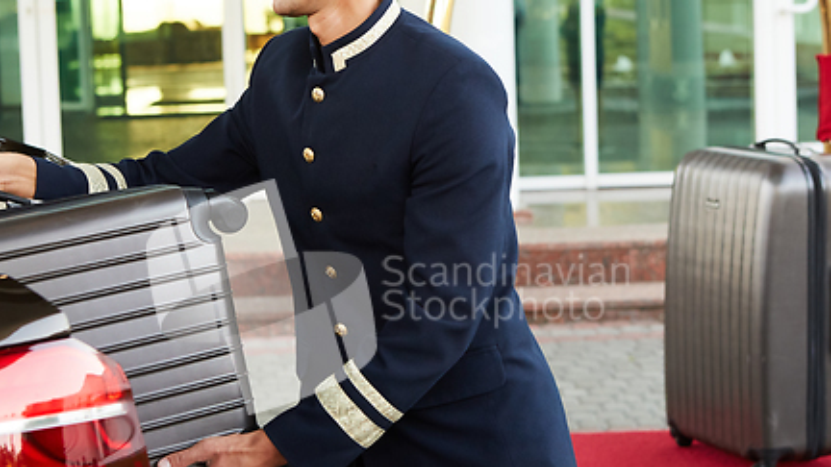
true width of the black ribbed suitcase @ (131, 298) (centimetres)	39
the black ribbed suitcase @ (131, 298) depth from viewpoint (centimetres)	188
